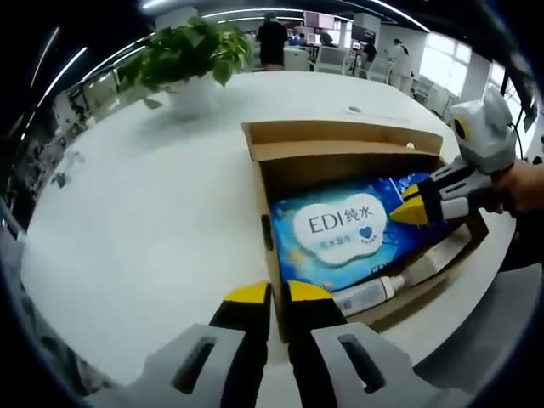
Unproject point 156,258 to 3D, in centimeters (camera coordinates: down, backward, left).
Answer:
(7.5, -19.1, 16.2)

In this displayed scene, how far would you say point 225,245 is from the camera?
20.9cm

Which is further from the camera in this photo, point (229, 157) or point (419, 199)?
point (229, 157)

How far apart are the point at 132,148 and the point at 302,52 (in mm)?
2888

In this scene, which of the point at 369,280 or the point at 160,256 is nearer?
the point at 369,280

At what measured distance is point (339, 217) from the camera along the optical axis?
7.44 inches

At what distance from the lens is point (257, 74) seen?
74.9 centimetres

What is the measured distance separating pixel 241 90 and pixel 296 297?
2.257 feet

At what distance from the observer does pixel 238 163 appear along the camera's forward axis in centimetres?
30.0

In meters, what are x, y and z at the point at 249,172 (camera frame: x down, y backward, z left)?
(-0.048, -0.285, 0.047)

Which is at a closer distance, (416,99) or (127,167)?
(127,167)

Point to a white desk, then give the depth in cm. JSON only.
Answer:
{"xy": [144, 221], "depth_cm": 22.5}

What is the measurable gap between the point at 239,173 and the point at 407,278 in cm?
28.2

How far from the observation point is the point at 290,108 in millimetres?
449

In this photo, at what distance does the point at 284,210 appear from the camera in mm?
201

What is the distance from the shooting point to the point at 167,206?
9.58 inches

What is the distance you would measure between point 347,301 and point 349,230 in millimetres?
74

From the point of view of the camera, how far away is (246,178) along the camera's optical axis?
277mm
